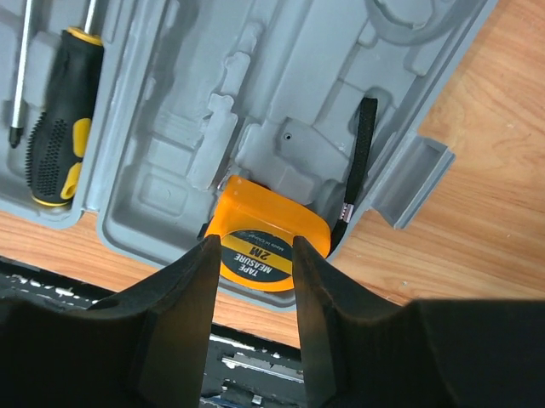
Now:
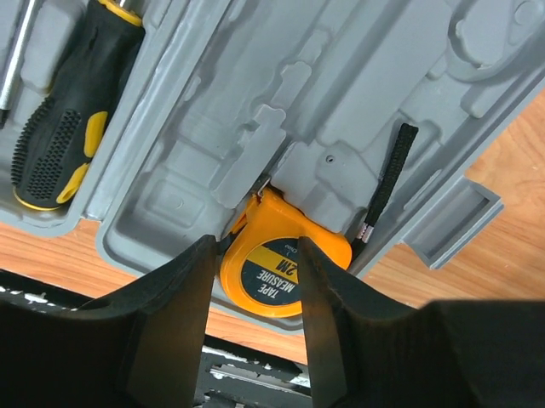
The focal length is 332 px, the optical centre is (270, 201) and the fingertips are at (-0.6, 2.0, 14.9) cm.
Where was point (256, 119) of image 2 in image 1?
[210, 108]
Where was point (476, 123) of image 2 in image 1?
[422, 82]
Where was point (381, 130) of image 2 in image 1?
[327, 101]
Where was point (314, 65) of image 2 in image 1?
[253, 54]
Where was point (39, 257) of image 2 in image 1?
[61, 254]
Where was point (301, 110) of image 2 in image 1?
[255, 96]
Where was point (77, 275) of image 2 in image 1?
[92, 269]
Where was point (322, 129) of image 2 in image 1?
[269, 109]
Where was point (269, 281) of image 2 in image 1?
[246, 262]
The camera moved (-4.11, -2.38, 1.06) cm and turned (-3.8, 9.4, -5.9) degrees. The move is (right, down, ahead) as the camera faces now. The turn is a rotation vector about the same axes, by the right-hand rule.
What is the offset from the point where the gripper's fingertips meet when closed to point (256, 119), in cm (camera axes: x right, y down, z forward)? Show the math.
In image 1: (210, 108)
Lens distortion: small
Without the rotation = (210, 108) rotated by (3.8, -9.4, 5.9) degrees = (161, 70)
Parallax in x = 161 − 256 = -95 px
Pixels from centre = 161 − 270 = -109 px
Depth = (focal length × move right − pixels from centre × move ahead) / parallax = (332 × (-4.11) − (-109) × 1.06) / (-95) = (-1364.52 − (-115.54)) / (-95) = -1248.98 / (-95) = 13.1 cm
Right of the camera = (x − centre x) × depth / focal length = (256 − 270) × 13.1 / 332 = -0.6 cm
Down from the camera = (y − centre y) × depth / focal length = (119 − 201) × 13.1 / 332 = -3.2 cm
From the fingertips = (right, down, depth) − fingertips = (-0.6, -3.2, 13.1) − (-0.6, 2.0, 14.9) = (0.0, -5.2, -1.8) cm
If I closed now, would that point be between the fingertips? no
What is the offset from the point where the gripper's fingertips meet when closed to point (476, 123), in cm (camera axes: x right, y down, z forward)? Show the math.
In image 1: (422, 82)
Lens distortion: small
Without the rotation = (422, 82) rotated by (3.8, -9.4, 5.9) degrees = (375, 78)
Parallax in x = 375 − 476 = -101 px
Pixels from centre = 375 − 270 = 105 px
Depth = (focal length × move right − pixels from centre × move ahead) / parallax = (332 × (-4.11) − 105 × 1.06) / (-101) = (-1364.52 − 111.3) / (-101) = -1475.82 / (-101) = 14.6 cm
Right of the camera ≈ 9.2 cm
Down from the camera ≈ -3.5 cm
From the fingertips = (right, down, depth) − fingertips = (9.2, -3.5, 14.6) − (-0.6, 2.0, 14.9) = (9.8, -5.5, -0.3) cm
If I closed now, would that point be between the fingertips? no
